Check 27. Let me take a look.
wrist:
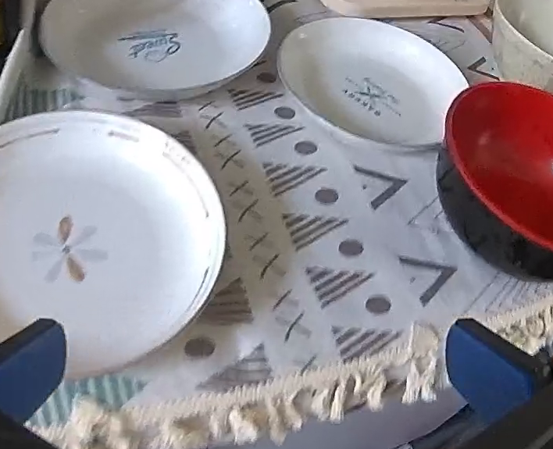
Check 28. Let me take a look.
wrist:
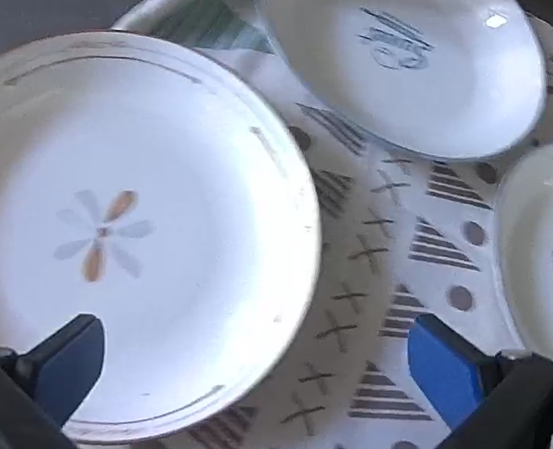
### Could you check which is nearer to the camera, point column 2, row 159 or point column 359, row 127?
point column 2, row 159

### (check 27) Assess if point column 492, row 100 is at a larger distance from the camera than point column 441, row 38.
no

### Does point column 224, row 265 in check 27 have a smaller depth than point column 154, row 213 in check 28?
no

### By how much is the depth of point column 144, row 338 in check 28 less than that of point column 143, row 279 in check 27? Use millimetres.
86 mm

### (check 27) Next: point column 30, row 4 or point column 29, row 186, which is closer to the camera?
point column 29, row 186

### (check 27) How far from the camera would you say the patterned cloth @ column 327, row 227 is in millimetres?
410 mm

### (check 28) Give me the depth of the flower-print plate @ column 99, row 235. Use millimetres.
278 mm

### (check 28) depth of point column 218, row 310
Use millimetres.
275 mm

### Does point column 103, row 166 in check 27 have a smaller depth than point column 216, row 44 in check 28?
no

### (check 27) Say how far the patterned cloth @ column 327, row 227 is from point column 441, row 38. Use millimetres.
304 mm

